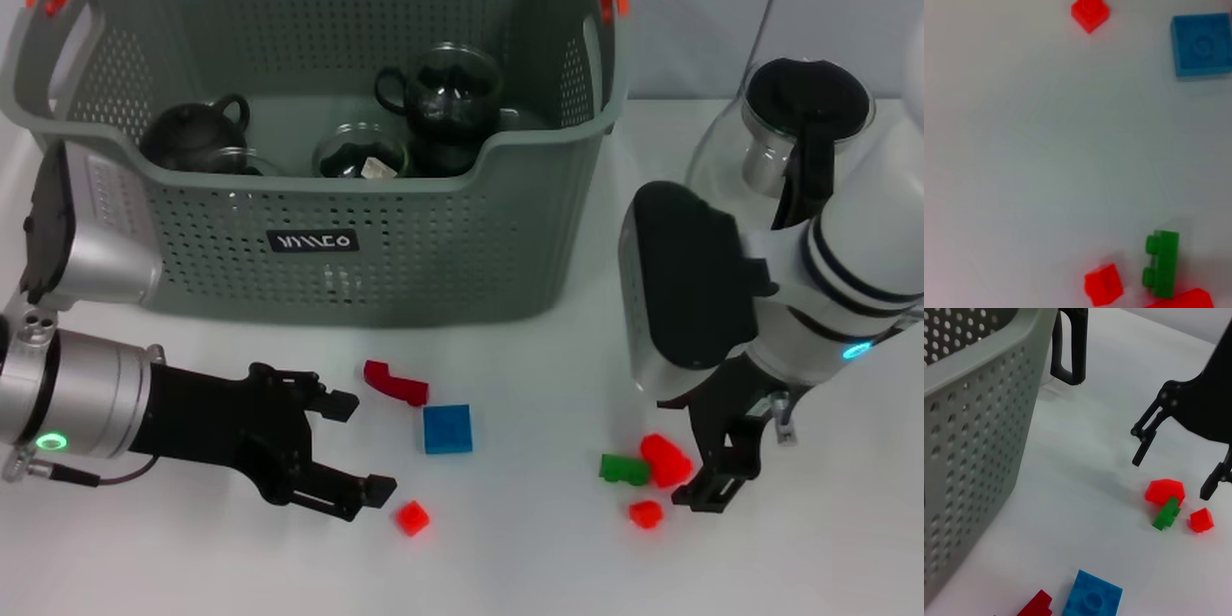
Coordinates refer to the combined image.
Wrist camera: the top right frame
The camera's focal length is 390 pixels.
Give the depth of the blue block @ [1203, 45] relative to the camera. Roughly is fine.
Looks like 0.21 metres.

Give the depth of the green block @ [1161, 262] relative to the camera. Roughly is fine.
Looks like 0.19 metres.

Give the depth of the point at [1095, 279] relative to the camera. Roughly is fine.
Looks like 0.19 metres.

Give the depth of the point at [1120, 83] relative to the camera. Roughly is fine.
Looks like 0.22 metres.

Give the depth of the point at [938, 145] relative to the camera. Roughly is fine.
Looks like 0.21 metres.

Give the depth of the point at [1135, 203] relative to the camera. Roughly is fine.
Looks like 0.21 metres.

